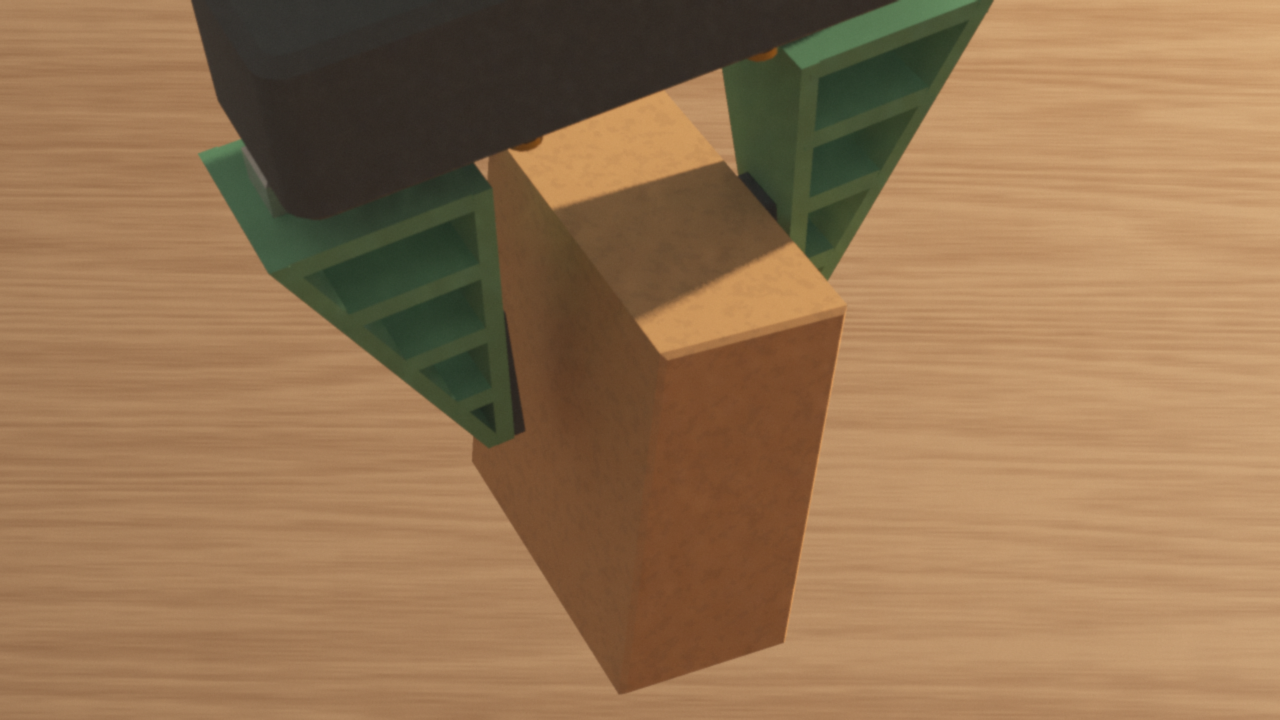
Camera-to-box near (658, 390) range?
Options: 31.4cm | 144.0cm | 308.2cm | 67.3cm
31.4cm
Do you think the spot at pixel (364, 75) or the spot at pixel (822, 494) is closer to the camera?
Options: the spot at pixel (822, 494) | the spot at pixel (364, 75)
the spot at pixel (364, 75)
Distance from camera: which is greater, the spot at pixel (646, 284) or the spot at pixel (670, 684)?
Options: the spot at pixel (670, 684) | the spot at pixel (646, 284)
the spot at pixel (670, 684)
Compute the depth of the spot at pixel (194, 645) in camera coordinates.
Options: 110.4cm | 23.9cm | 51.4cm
51.4cm
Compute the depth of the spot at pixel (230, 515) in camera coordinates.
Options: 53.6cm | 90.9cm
53.6cm
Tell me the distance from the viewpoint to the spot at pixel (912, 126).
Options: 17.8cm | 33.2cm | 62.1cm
33.2cm
